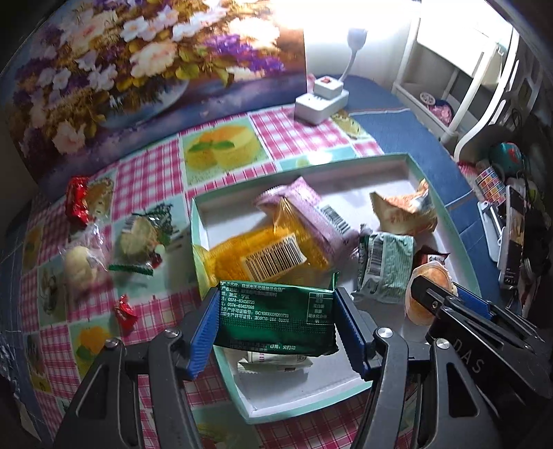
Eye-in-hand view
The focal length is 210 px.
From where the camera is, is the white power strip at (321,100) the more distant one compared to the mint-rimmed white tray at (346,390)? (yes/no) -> yes
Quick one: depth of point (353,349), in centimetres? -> 7.5 centimetres
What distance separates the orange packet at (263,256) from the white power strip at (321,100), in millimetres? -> 284 millimetres
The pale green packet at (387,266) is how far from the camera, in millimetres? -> 173 millimetres
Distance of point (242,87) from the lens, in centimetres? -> 28.4 centimetres
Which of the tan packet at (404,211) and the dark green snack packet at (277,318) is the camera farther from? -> the tan packet
